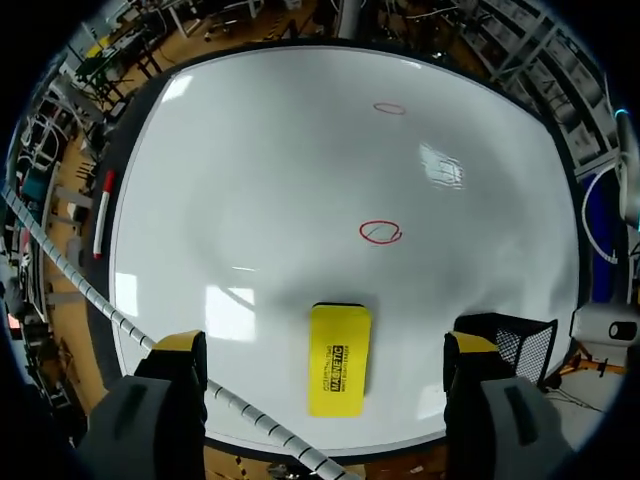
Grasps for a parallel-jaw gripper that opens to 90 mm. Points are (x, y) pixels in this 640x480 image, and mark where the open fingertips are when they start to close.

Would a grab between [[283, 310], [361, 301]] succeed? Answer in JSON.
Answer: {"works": false, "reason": "off_balance"}

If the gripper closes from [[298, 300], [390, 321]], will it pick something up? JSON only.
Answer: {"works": false, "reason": "off_balance"}

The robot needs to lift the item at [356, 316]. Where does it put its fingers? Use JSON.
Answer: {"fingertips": [[297, 359], [373, 359]]}

